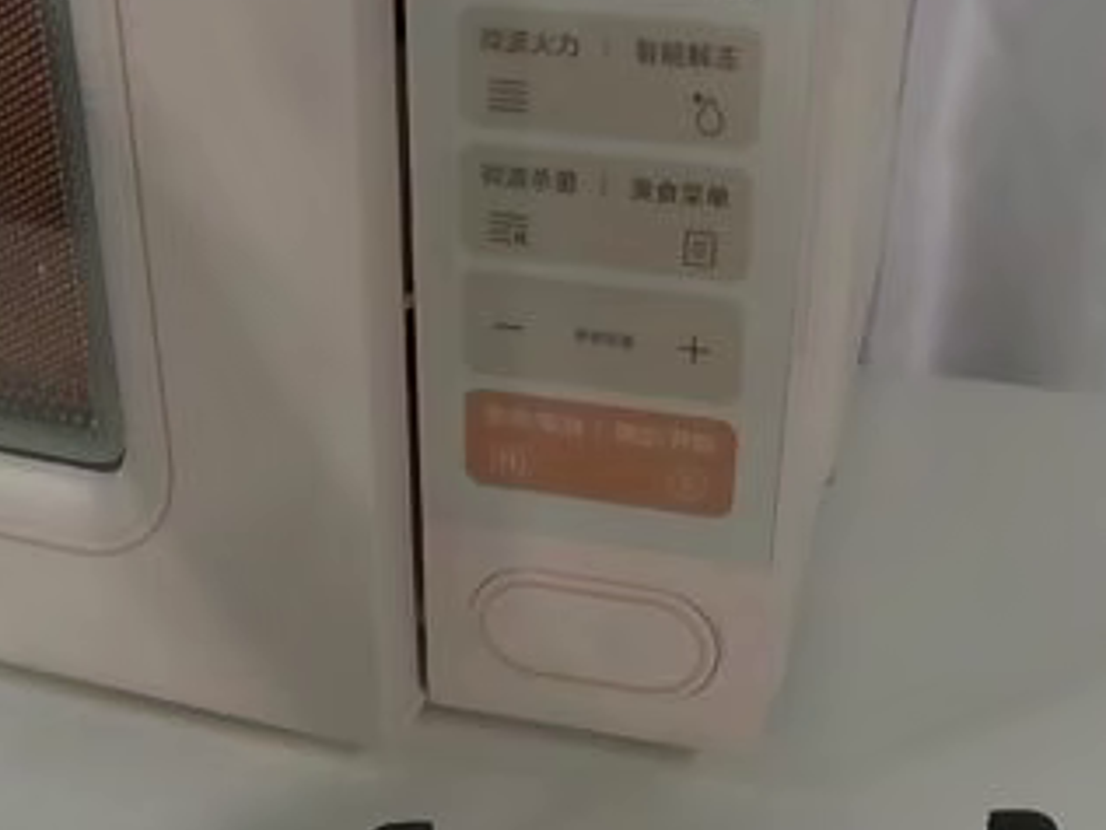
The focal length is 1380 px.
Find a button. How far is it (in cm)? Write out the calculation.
Location: (565, 628)
Edges: (479, 612), (720, 653)
Size in pixels = √((720 - 479)² + (653 - 612)²) = 244 px
Actual size ≈ 5.6 cm
Depth = focal length × actual size / size in pixels = 1380 × 5.6 / 244 = 31.7 cm
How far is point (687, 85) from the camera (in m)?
0.257
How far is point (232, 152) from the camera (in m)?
0.284
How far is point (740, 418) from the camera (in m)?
0.284
